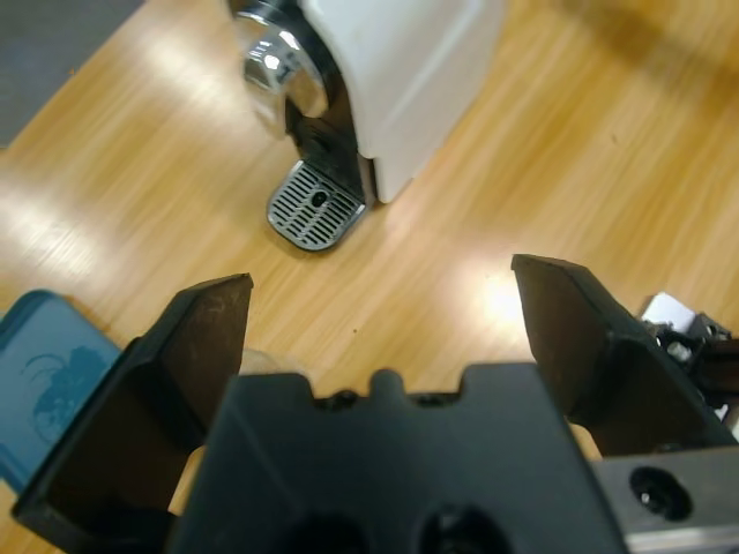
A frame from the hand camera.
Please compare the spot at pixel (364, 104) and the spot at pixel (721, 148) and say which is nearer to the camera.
The spot at pixel (364, 104).

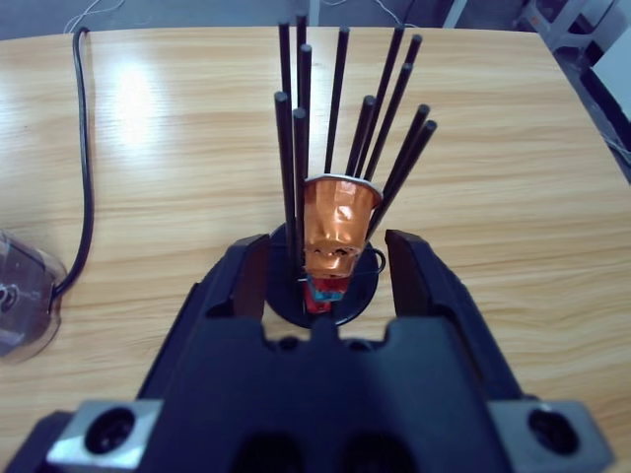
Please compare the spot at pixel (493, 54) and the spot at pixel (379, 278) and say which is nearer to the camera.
The spot at pixel (379, 278).

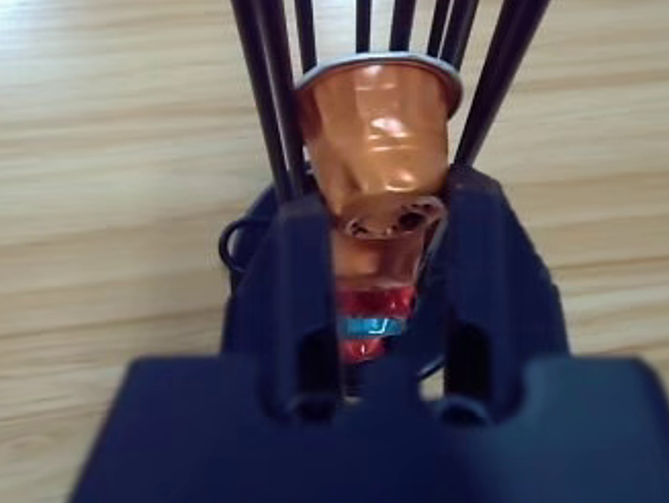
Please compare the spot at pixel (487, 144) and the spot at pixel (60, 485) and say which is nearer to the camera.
The spot at pixel (60, 485).

